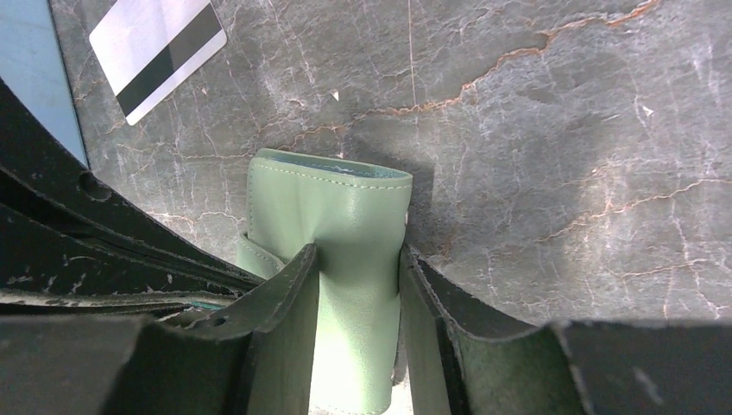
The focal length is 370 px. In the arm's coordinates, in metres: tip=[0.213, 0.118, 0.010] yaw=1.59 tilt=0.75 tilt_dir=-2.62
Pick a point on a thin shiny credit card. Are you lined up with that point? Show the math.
Thin shiny credit card: pixel (156, 38)
Going straight down, the gripper lands at: (360, 250)
Error right in the picture ≈ -0.115 m
Error up in the picture ≈ 0.089 m
Picture right, in the arm's axes = (cos(yaw), sin(yaw)) = (cos(1.59), sin(1.59)) = (-0.019, 1.000)
Picture up, in the arm's axes = (-sin(yaw), cos(yaw)) = (-1.000, -0.019)
Move = error right · picture right + error up · picture up = -0.115 · (-0.019, 1.000) + 0.089 · (-1.000, -0.019) = (-0.087, -0.117) m
Target = tip + move = (0.213, 0.118) + (-0.087, -0.117) = (0.126, 0.001) m
Distance to move = √((-0.087)² + (-0.117)²) = 0.146 m
Lined up (within 0.02 m)? 0.146 ≥ 0.02, so no
